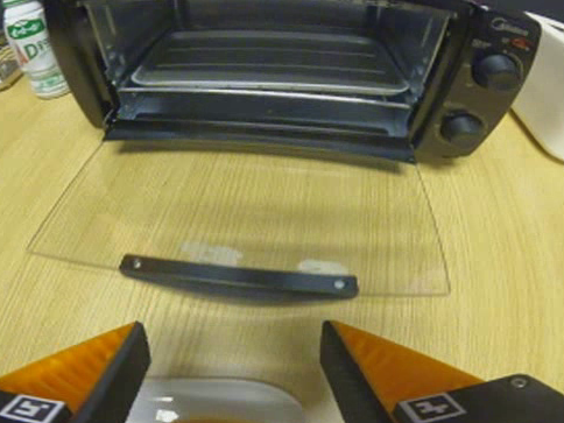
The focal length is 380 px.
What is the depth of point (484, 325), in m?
0.21
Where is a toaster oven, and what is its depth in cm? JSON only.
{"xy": [286, 64], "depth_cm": 32.6}
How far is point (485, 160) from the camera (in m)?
0.31
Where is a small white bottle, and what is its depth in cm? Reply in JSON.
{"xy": [32, 44], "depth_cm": 37.9}
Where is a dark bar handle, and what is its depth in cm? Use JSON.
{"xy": [240, 277], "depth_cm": 21.0}
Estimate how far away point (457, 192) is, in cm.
29.0
